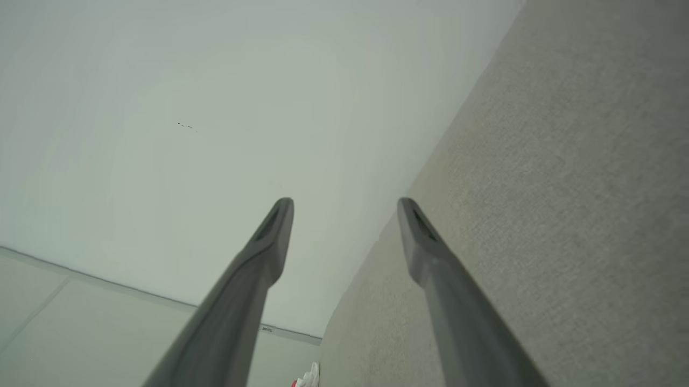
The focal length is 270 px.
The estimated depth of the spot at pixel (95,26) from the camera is 502 millimeters.
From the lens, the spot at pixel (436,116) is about 563 millimeters away.
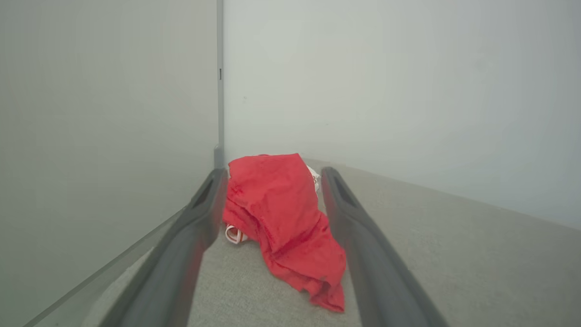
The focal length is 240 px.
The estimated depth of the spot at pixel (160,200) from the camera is 708 millimeters.
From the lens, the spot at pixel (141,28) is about 503 millimeters away.
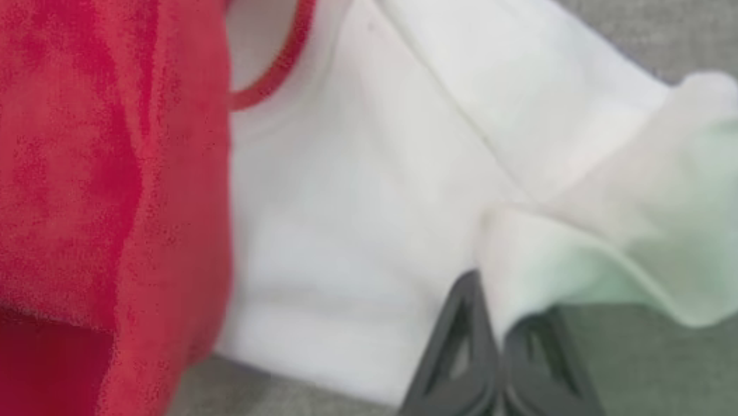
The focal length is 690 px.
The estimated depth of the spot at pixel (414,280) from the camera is 108 millimeters.
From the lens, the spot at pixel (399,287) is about 109 millimeters away.
